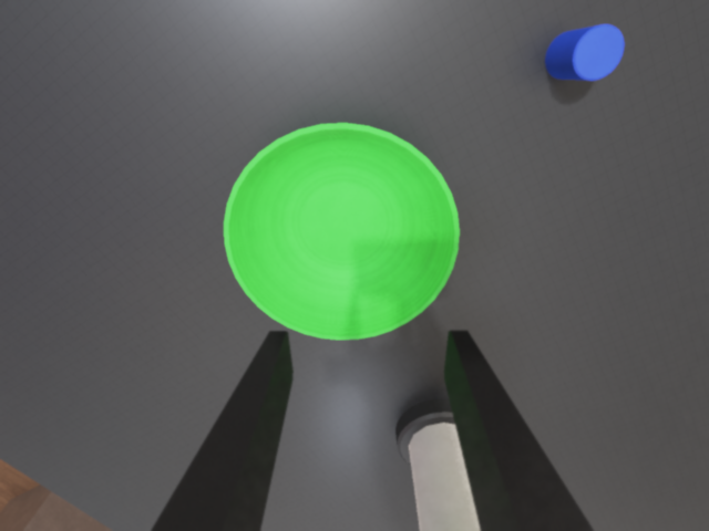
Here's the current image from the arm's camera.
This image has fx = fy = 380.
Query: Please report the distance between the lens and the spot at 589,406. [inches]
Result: 15.4 in
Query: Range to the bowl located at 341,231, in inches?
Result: 11.8 in
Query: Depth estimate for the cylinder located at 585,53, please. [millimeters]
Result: 215 mm
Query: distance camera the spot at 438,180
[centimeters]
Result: 23.9 cm
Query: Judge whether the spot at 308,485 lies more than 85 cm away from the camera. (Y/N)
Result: N
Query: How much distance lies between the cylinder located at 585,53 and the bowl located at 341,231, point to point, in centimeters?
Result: 18.9 cm
